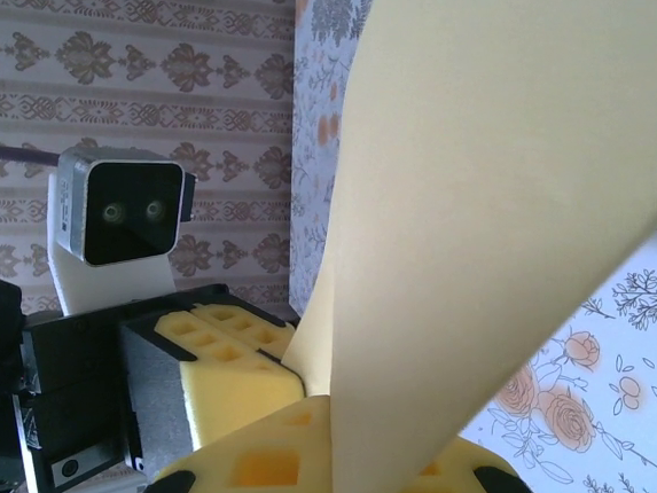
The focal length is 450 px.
Question: How far is the surface at (151, 217) from me, looking through this camera? Give it in centimeters. Digits only.
Answer: 18.3

Question: So how far is the surface at (354, 469) from the surface at (467, 235)? Give it in centimeters. Digits only.
Answer: 3.6

Question: From the viewpoint of this shot, is the surface at (354, 469) under 3 centimeters away? Write 1 for yes and 0 for no.
Answer: 0

Question: Tell me the distance from the viewpoint to the surface at (628, 292). Give it in centimeters. Digits only.
Answer: 19.0

Question: The surface at (153, 219) vs the surface at (464, 45): how much deeper into the scene is the first? Give it in centimeters. Digits only.
Answer: 12.0

Question: How far are the surface at (628, 292) and the surface at (475, 55) from each other? Give it in centimeters. Digits only.
Answer: 17.5

